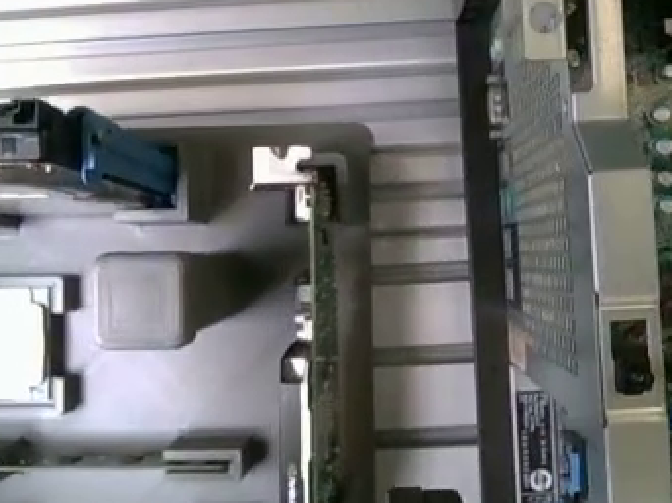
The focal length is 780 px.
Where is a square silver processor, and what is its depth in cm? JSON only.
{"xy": [2, 323], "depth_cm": 36.0}
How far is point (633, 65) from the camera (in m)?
0.359
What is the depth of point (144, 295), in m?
0.233
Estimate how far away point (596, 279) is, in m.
0.204
